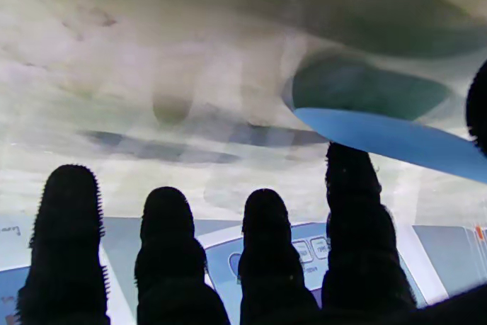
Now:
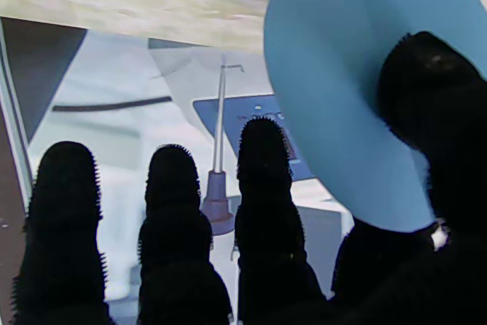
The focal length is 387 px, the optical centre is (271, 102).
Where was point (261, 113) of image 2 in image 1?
hidden
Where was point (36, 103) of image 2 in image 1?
out of view
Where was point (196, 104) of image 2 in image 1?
out of view
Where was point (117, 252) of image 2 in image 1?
out of view
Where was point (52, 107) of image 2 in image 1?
out of view
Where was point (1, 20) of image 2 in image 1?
out of view
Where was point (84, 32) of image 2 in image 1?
out of view
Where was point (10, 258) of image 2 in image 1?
out of view
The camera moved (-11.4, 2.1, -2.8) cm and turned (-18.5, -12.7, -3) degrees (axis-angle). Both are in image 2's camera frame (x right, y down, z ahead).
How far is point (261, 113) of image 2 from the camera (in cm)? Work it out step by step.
Same point in image 1: hidden, so can't triangulate
Depth ≈ 42.8 cm
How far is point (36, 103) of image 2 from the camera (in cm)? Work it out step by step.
Same point in image 1: out of view, so can't triangulate
Depth ≈ 36.0 cm
